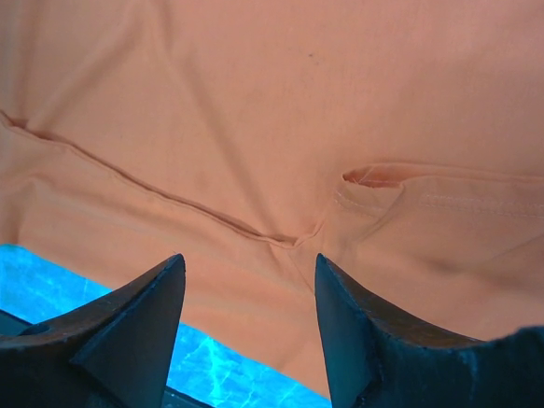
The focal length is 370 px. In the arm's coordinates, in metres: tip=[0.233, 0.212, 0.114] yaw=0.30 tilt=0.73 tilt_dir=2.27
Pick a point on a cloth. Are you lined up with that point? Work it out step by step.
Cloth: pixel (250, 136)
Where the gripper would land, going straight down: (306, 215)
Offset right in the image ≈ -0.039 m
Offset up in the image ≈ 0.051 m
Image right, in the arm's axes = (cos(yaw), sin(yaw)) = (cos(0.30), sin(0.30)) = (0.955, 0.296)
Image up, in the arm's axes = (-sin(yaw), cos(yaw)) = (-0.296, 0.955)
Move = offset right × image right + offset up × image up = -0.039 × (0.955, 0.296) + 0.051 × (-0.296, 0.955) = (-0.052, 0.037) m
Goal = tip + move = (0.233, 0.212) + (-0.052, 0.037) = (0.181, 0.249) m
Distance to move = √((-0.052)² + 0.037²) = 0.064 m
Lined up (within 0.02 m)? 0.064 ≥ 0.02, so no
